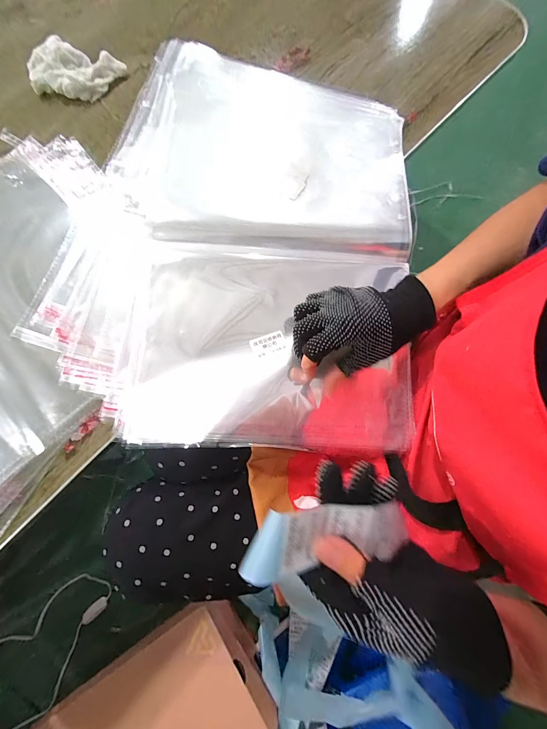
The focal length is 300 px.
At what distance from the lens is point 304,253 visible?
35.3cm

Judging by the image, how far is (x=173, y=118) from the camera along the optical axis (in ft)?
1.30

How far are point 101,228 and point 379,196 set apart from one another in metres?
0.34

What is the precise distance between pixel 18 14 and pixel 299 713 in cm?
114.9

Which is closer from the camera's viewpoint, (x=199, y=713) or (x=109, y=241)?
(x=109, y=241)

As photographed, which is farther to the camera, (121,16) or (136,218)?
(121,16)

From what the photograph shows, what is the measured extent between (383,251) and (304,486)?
288 millimetres

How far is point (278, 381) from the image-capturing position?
0.33 metres

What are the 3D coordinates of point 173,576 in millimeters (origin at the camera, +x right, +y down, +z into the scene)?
(-96, 203, 290)

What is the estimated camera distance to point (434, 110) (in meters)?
0.42

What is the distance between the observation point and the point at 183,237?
35.5cm

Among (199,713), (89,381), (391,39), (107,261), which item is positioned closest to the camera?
(89,381)

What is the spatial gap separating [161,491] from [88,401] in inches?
4.80

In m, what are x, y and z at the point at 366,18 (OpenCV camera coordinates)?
(0.139, -0.515, 0.453)

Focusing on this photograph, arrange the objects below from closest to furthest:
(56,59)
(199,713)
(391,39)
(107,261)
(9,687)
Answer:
(107,261) < (56,59) < (391,39) < (199,713) < (9,687)

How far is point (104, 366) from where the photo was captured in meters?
0.32

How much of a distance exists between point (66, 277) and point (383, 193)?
1.290ft

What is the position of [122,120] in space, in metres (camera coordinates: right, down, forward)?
(-0.199, -0.320, 0.399)

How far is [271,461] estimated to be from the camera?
1.112 ft

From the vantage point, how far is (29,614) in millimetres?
676

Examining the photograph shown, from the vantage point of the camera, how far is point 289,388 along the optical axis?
326 millimetres

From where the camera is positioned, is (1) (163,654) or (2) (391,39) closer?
(2) (391,39)

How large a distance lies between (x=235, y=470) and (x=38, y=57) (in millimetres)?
581
